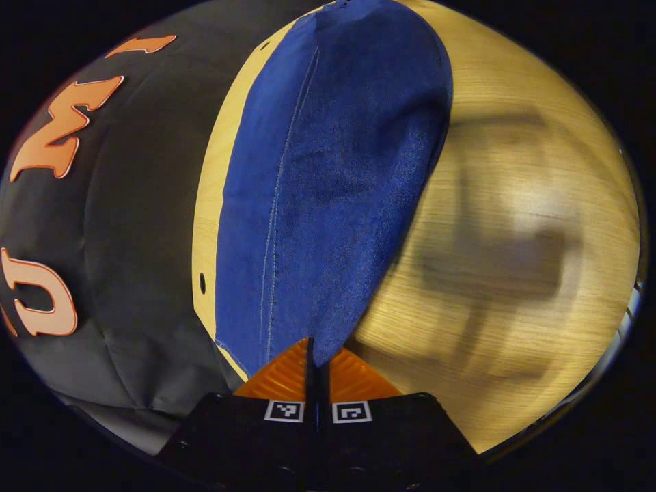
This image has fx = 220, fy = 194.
Query: Distance from the surface at x=171, y=145 to the surface at x=226, y=268?
(1) 34.8 in
(2) 20.2 in
Result: 2
Query: Checking: how far is the surface at x=407, y=305 from the surface at x=162, y=305?
(1) 48.2 in
(2) 28.7 in
(3) 81.1 in
Result: 2
Query: Is the surface at x=171, y=145 in front of the surface at x=450, y=195, as seen from the camera?
(1) No
(2) Yes
Result: 1
Query: How much distance lies between the surface at x=450, y=195 and the surface at x=199, y=273, point to point?
(1) 11.5 in
(2) 2.6 in
(3) 5.4 in
(4) 24.3 in
Result: 4
Query: Looking at this photo, what's the depth of the surface at x=226, y=268?
(1) 1.4 in
(2) 2.9 in
(3) 13.5 in
(4) 6.3 in
Result: 3
Query: Determine whether the surface at x=407, y=305 is positioned at a distance of less than 3 in from the camera.
(1) Yes
(2) No
Result: 2
Query: how about the surface at x=162, y=305, is it farther than 9.6 in from the camera
(1) No
(2) Yes
Result: 2
Query: I want to know how far the surface at x=199, y=273 is from the camera.
(1) 21.0 in
(2) 13.2 in
(3) 5.3 in
(4) 8.3 in
Result: 1
